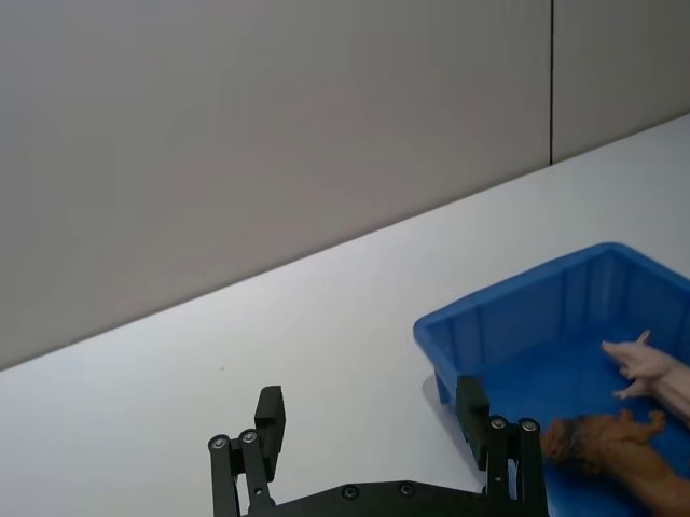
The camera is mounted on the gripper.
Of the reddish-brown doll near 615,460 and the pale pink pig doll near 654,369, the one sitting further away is the pale pink pig doll.
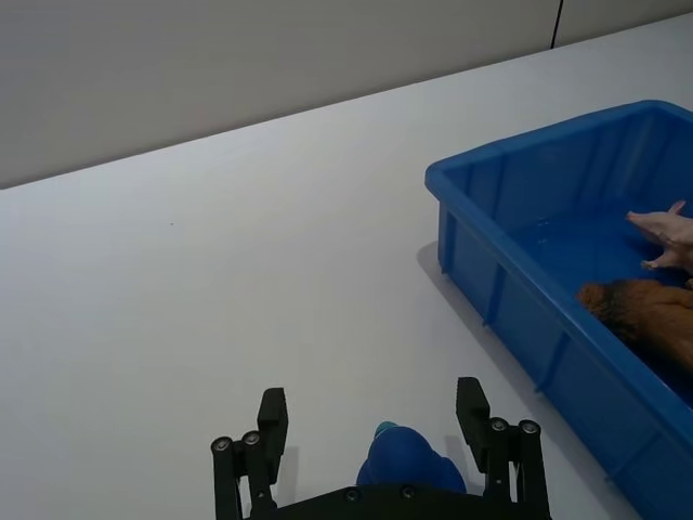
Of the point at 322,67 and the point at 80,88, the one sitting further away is the point at 322,67.
